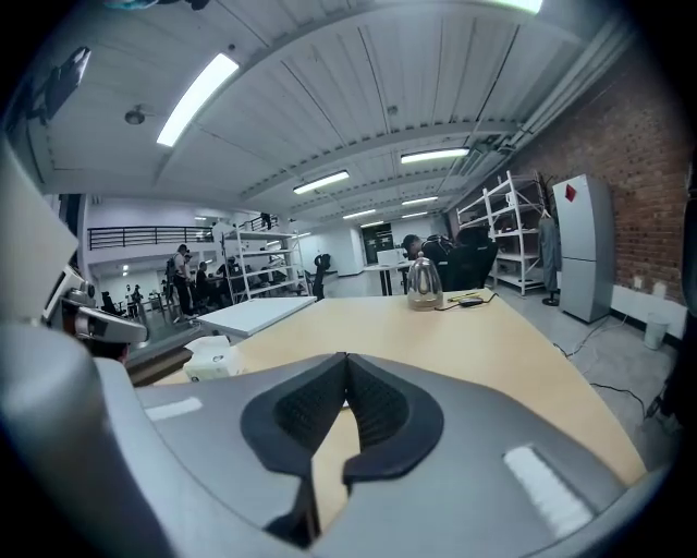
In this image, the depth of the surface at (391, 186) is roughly 157.1 in.
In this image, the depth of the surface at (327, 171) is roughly 123.3 in.
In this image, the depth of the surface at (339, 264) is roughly 207.5 in.
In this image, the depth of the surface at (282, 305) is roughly 41.9 in.
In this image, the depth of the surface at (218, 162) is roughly 76.6 in.
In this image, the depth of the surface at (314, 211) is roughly 197.5 in.
